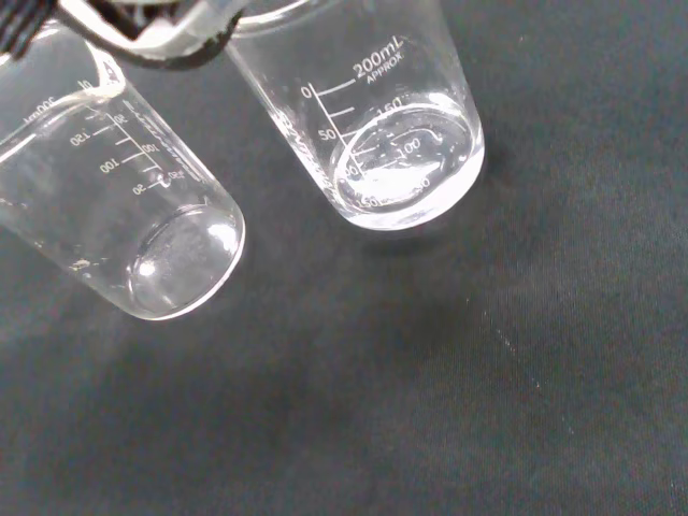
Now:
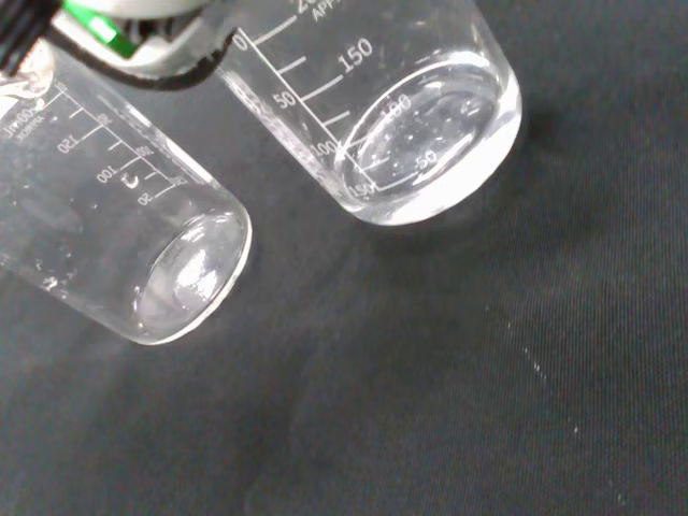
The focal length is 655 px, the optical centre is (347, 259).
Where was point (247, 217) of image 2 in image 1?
[240, 213]
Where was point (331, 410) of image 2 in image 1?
[343, 374]
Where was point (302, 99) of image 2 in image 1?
[340, 134]
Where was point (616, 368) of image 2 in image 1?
[564, 344]
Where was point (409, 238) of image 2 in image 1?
[395, 241]
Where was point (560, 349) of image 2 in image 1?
[524, 331]
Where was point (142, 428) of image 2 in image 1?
[157, 391]
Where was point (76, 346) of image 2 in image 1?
[63, 320]
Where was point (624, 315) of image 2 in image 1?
[567, 308]
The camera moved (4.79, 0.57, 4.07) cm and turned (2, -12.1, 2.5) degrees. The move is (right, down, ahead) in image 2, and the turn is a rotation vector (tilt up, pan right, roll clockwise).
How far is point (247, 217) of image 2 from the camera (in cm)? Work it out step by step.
Match in image 1: (240, 213)
Lens distortion: small
With the camera's turn undone = (240, 213) rotated by (-2, 12.1, -2.5) degrees = (378, 238)
Disparity in x = 378 - 247 = 131 px
Pixels from centre = 378 - 347 = 31 px
Depth = (focal length * move right - pixels from centre * move ahead) / disparity = (655 * 4.79 - 31 * 4.07) / 131 = (3137.45 - 126.17) / 131 = 3011.28 / 131 = 23.0 cm
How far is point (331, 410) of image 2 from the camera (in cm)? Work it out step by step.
Match in image 1: (343, 374)
Lens distortion: small
With the camera's turn undone = (343, 374) rotated by (-2, 12.1, -2.5) degrees = (489, 398)
Disparity in x = 489 - 331 = 158 px
Pixels from centre = 489 - 347 = 142 px
Depth = (focal length * move right - pixels from centre * move ahead) / disparity = (655 * 4.79 - 142 * 4.07) / 158 = (3137.45 - 577.94) / 158 = 2559.51 / 158 = 16.2 cm
